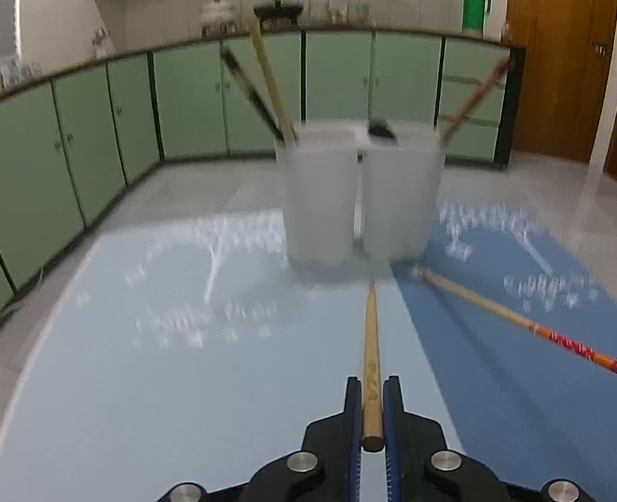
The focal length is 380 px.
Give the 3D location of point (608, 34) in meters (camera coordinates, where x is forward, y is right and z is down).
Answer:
(1.775, 2.063, -1.695)

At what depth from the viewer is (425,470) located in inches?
2.59

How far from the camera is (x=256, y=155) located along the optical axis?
7.350ft

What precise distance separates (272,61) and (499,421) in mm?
2093

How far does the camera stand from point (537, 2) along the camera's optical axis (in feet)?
5.980

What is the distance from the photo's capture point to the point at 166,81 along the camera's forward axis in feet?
6.699

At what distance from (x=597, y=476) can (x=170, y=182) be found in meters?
2.236

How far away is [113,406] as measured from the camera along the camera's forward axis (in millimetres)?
238

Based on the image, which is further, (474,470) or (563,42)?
(563,42)

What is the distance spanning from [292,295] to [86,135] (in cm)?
168.9

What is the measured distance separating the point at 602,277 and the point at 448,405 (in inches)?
54.35

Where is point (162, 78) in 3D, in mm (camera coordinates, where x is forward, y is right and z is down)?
(2029, -920, -1056)

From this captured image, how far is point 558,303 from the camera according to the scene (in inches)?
11.82

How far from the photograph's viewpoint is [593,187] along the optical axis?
193.6 centimetres

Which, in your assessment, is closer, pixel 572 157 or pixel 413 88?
pixel 413 88

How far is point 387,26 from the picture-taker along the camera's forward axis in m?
1.738

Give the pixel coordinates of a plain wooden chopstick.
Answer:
(370,339)

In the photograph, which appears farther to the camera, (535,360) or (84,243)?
(84,243)
